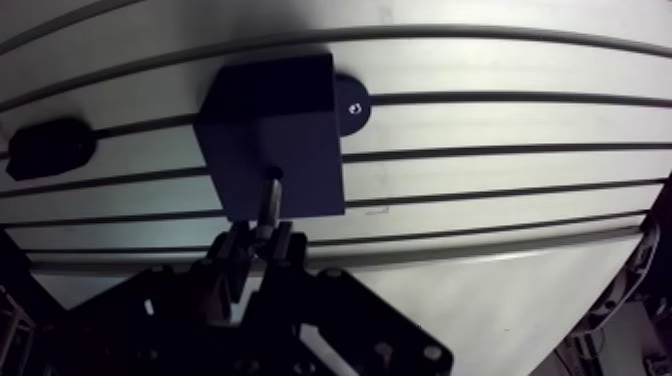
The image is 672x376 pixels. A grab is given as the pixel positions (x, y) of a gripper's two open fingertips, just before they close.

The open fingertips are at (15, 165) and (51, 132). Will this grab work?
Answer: No

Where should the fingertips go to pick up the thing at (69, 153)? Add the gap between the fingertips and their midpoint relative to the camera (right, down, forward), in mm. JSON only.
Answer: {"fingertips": [[37, 114], [69, 177]], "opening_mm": 70, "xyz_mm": [-241, -44, 266]}

